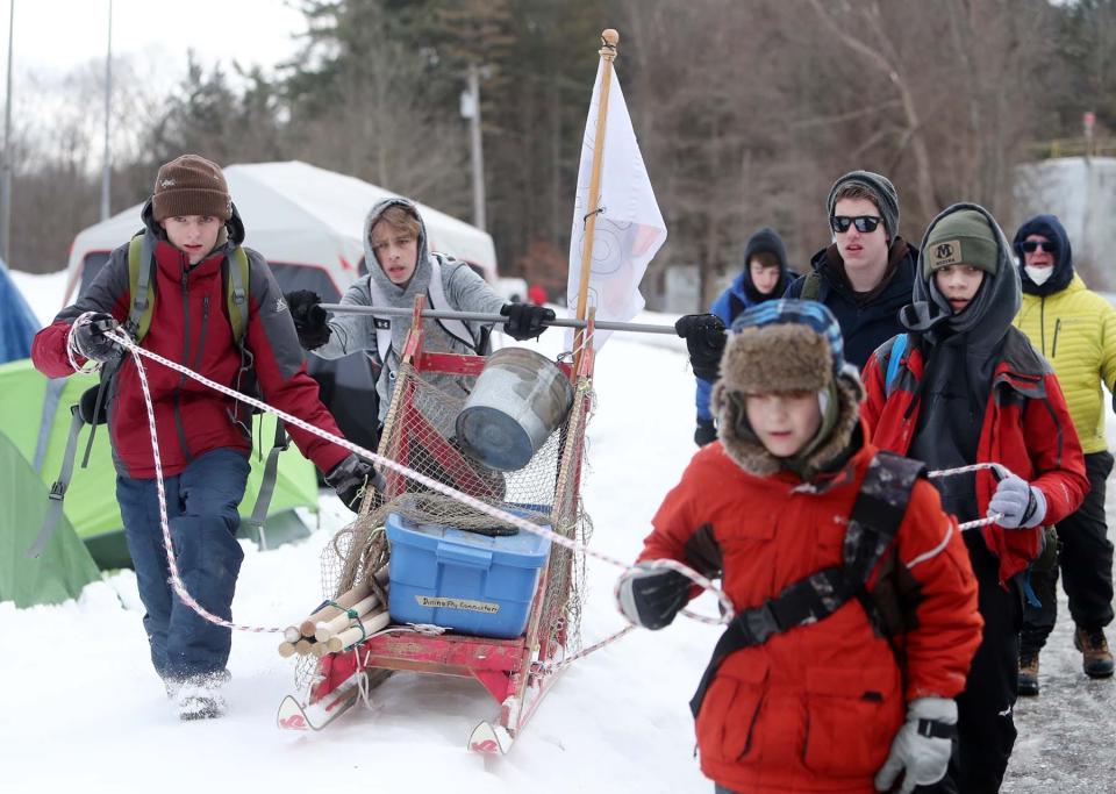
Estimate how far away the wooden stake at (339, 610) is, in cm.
408.6
